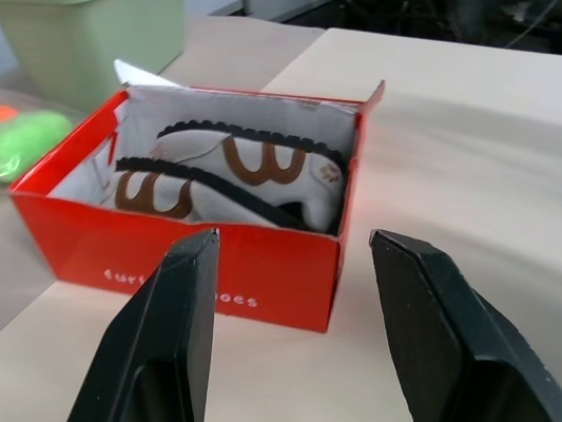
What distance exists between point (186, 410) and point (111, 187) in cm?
24.4

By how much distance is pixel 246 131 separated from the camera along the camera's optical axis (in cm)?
31.9

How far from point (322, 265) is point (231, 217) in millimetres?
61

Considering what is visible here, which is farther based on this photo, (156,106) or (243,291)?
(156,106)

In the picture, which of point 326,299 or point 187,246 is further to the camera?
point 326,299

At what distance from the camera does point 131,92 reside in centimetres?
34.9

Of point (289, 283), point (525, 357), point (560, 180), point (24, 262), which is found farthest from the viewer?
point (560, 180)

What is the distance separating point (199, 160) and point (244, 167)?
0.115 ft

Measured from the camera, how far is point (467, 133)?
45.1cm

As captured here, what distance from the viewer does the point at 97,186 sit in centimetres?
32.3

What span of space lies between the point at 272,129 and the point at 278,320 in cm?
15.5

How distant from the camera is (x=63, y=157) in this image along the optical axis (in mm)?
288

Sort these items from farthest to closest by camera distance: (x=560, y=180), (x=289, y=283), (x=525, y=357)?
(x=560, y=180), (x=289, y=283), (x=525, y=357)

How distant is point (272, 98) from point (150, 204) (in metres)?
0.13

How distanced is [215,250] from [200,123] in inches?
9.46

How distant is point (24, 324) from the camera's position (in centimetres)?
26.2

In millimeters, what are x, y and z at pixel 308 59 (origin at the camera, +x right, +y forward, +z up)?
(39, 623, 222)

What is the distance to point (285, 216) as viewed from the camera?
0.27 metres

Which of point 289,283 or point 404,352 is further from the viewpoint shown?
point 289,283

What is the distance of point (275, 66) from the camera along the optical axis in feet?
1.99

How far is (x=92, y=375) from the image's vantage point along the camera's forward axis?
0.06 meters

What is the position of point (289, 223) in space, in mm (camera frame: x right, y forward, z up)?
(5, 261, -8)

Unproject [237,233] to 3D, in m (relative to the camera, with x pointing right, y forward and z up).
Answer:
(-0.023, 0.222, -0.012)
